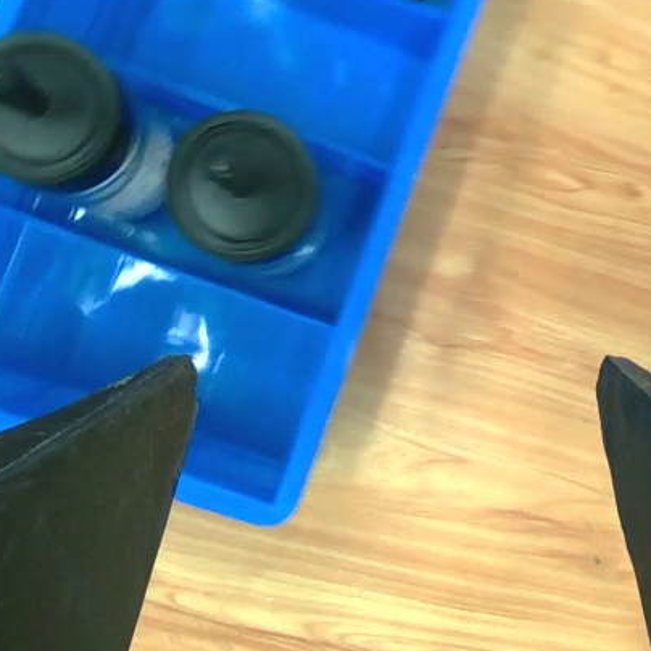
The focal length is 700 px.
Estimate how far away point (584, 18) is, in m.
0.420
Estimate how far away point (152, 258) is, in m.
0.380
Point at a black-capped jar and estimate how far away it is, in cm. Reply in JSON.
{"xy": [50, 126], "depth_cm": 26.9}
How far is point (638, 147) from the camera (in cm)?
42.0
